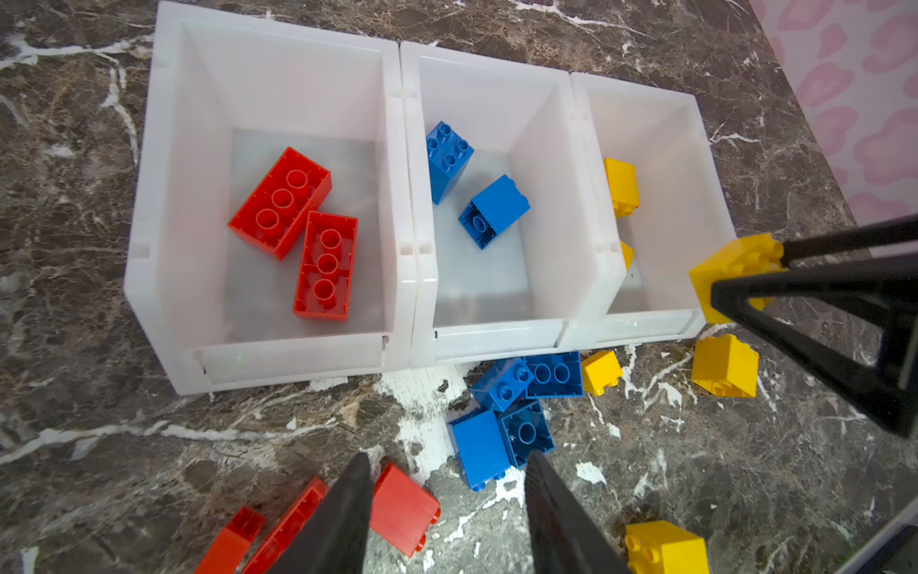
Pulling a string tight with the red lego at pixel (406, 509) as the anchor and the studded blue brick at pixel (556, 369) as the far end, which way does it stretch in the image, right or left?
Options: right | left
right
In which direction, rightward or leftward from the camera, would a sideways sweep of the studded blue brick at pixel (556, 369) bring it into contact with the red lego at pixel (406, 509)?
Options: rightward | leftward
leftward
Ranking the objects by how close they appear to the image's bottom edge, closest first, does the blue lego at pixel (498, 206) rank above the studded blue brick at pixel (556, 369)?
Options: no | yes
no
